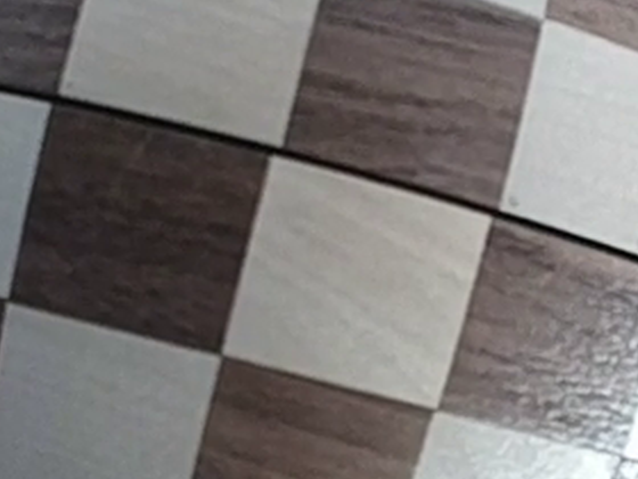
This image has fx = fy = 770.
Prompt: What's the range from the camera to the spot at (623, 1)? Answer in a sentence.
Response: The distance from the camera to the spot at (623, 1) is 0.103 m.

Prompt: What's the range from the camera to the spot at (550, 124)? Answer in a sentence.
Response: The distance from the camera to the spot at (550, 124) is 0.103 m.

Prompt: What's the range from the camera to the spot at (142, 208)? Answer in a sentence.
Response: The distance from the camera to the spot at (142, 208) is 0.100 m.

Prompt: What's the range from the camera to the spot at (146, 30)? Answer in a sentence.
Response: The distance from the camera to the spot at (146, 30) is 0.099 m.

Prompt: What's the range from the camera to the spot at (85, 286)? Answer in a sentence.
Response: The distance from the camera to the spot at (85, 286) is 0.100 m.

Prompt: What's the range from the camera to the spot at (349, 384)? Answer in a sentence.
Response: The distance from the camera to the spot at (349, 384) is 0.103 m.

